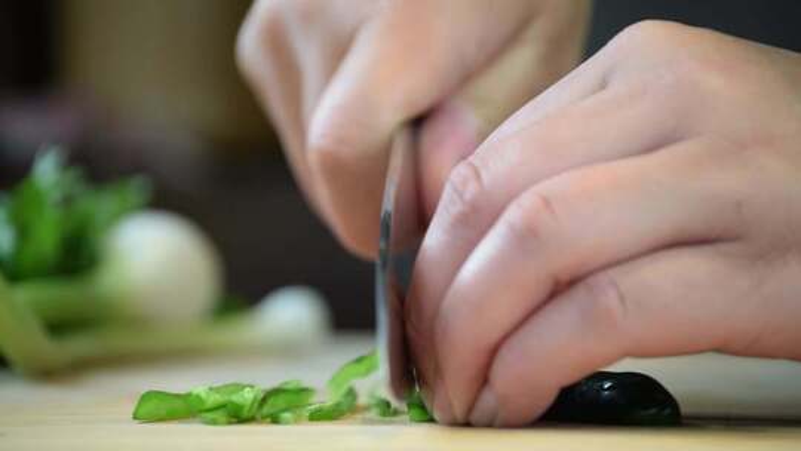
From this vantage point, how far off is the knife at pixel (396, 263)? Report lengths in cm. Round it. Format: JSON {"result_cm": 53}
